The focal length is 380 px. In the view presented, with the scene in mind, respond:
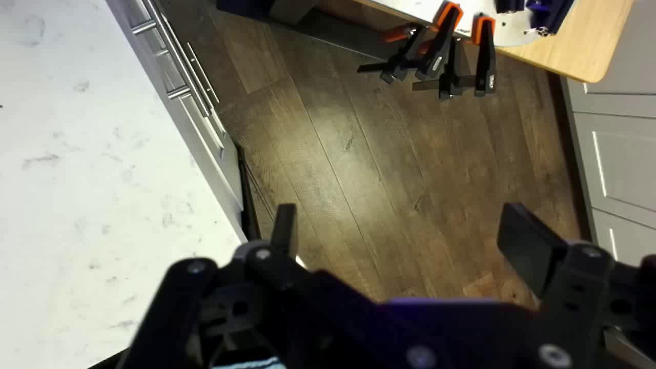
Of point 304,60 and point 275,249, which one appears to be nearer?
point 275,249

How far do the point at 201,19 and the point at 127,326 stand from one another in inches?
38.72

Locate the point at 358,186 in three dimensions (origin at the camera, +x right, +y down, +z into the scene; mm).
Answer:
(100, 4, 1335)

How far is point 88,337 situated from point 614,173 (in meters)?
1.57

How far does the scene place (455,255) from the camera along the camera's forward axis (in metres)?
1.53

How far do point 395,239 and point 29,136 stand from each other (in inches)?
49.37

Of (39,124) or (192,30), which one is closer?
(39,124)

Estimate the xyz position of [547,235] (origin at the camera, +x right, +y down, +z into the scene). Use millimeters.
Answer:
(74, 17, 129)

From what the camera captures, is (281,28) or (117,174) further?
(281,28)

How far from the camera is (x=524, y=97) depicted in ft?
4.69

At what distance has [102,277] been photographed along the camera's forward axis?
0.34 meters

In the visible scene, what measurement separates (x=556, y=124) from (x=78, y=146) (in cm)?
163.7

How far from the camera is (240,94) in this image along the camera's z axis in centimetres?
116.7

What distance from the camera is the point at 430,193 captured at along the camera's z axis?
1.42 metres

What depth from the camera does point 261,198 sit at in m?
1.26

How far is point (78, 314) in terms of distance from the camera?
339 millimetres

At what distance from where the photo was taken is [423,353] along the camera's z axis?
0.07 metres
